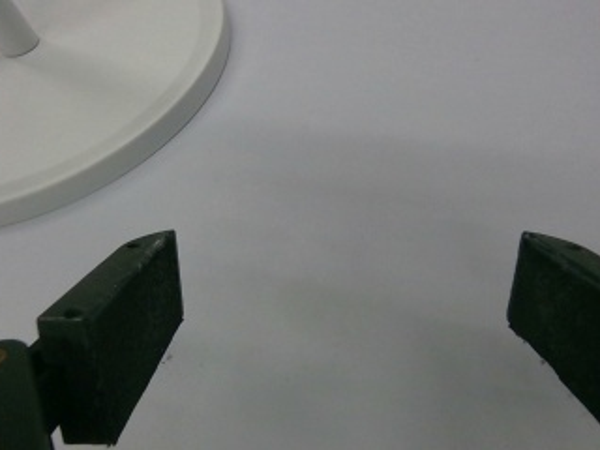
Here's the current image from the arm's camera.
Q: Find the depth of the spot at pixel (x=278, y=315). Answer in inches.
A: About 4.7 in.
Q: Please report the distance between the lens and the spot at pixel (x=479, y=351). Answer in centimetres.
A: Somewhere near 10.9 cm.
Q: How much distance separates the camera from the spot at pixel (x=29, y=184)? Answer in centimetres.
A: I'd say 14.4 cm.
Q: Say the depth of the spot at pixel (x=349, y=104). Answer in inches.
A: I'd say 6.5 in.
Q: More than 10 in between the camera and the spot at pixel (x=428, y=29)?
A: no
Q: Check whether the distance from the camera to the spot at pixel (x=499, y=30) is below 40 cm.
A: yes
